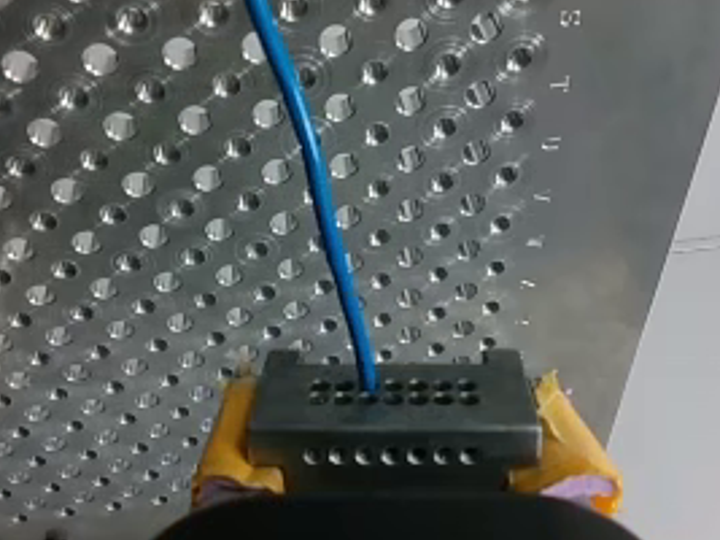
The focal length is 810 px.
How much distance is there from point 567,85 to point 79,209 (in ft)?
0.485

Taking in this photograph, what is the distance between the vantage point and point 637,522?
2.921 ft

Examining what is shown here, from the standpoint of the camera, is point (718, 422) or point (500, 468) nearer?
point (500, 468)

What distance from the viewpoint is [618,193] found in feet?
0.869

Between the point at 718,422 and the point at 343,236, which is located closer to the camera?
the point at 343,236

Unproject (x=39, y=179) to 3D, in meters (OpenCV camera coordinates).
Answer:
(-0.092, -0.026, 0.237)

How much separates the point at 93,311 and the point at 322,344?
0.081 m

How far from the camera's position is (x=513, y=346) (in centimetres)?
31.3

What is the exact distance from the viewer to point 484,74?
0.229 metres

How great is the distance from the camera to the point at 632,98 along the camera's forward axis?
0.787 ft

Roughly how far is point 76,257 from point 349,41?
111mm

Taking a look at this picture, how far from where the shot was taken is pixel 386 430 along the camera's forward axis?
10.7 centimetres

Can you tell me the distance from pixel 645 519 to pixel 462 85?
79.3cm

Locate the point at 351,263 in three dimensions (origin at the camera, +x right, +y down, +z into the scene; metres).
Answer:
(-0.003, -0.002, 0.275)

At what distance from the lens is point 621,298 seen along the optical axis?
30.1 cm

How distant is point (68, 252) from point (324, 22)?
109 mm

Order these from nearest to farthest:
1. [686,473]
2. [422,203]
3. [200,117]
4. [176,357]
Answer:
[200,117] < [422,203] < [176,357] < [686,473]

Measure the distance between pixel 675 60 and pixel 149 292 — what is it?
0.178 meters

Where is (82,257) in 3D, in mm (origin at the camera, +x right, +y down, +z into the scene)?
(-87, -4, 258)

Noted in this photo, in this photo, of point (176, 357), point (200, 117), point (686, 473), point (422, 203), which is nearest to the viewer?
point (200, 117)

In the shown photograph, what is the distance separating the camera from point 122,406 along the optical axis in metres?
0.312

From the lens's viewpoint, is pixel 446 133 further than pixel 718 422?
No

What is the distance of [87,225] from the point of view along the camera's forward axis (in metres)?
0.250
